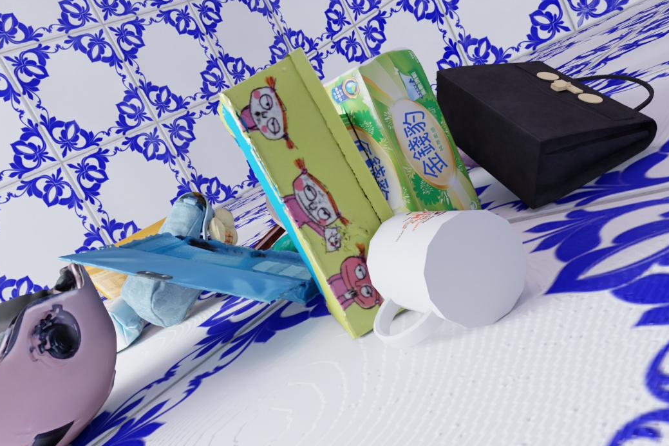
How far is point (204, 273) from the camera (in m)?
0.590
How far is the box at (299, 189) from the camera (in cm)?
50.0
